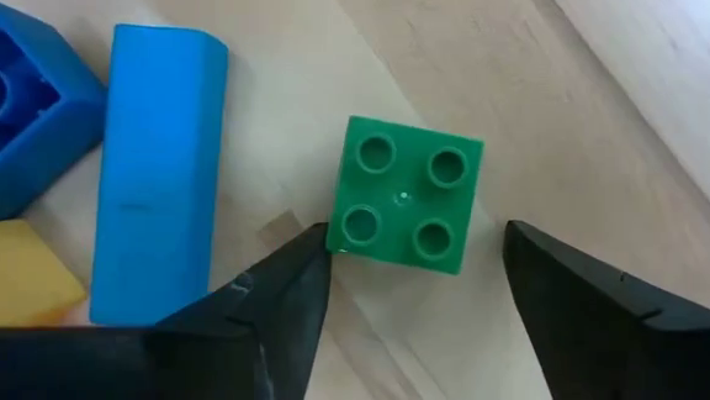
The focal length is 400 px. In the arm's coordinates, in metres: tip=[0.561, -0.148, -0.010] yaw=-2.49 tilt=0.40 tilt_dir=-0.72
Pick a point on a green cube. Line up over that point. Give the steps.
Green cube: at (408, 194)
Spot straight below the gripper: (429, 243)
Error right in the picture ≈ -0.005 m
Error up in the picture ≈ 0.014 m
Picture right, in the arm's axes = (cos(yaw), sin(yaw)) = (cos(-2.49), sin(-2.49)) = (-0.795, -0.606)
Picture up, in the arm's axes = (-sin(yaw), cos(yaw)) = (0.606, -0.795)
Move = error right * picture right + error up * picture up = -0.005 * (-0.795, -0.606) + 0.014 * (0.606, -0.795) = (0.012, -0.008) m
Target = tip + move = (0.561, -0.148) + (0.012, -0.008) = (0.573, -0.156) m
Distance to move = sqrt(0.012^2 + (-0.008)^2) = 0.014 m
Already lined up (within 0.02 m)? 0.014 < 0.02, so yes
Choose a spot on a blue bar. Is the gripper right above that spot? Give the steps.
Blue bar: at (159, 172)
Spot straight below the gripper: (429, 243)
Error right in the picture ≈ -0.059 m
Error up in the picture ≈ 0.018 m
Picture right, in the arm's axes = (cos(yaw), sin(yaw)) = (cos(-2.49), sin(-2.49)) = (-0.795, -0.606)
Picture up, in the arm's axes = (-sin(yaw), cos(yaw)) = (0.606, -0.795)
Move = error right * picture right + error up * picture up = -0.059 * (-0.795, -0.606) + 0.018 * (0.606, -0.795) = (0.058, 0.021) m
Target = tip + move = (0.561, -0.148) + (0.058, 0.021) = (0.619, -0.127) m
Distance to move = sqrt(0.058^2 + 0.021^2) = 0.062 m
Lined up (within 0.02 m)? 0.062 >= 0.02, so no
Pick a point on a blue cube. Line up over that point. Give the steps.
Blue cube: at (33, 96)
Spot straight below the gripper: (429, 243)
Error right in the picture ≈ -0.088 m
Error up in the picture ≈ 0.035 m
Picture right, in the arm's axes = (cos(yaw), sin(yaw)) = (cos(-2.49), sin(-2.49)) = (-0.795, -0.606)
Picture up, in the arm's axes = (-sin(yaw), cos(yaw)) = (0.606, -0.795)
Move = error right * picture right + error up * picture up = -0.088 * (-0.795, -0.606) + 0.035 * (0.606, -0.795) = (0.091, 0.026) m
Target = tip + move = (0.561, -0.148) + (0.091, 0.026) = (0.652, -0.122) m
Distance to move = sqrt(0.091^2 + 0.026^2) = 0.095 m
Already lined up (within 0.02 m)? 0.095 >= 0.02, so no
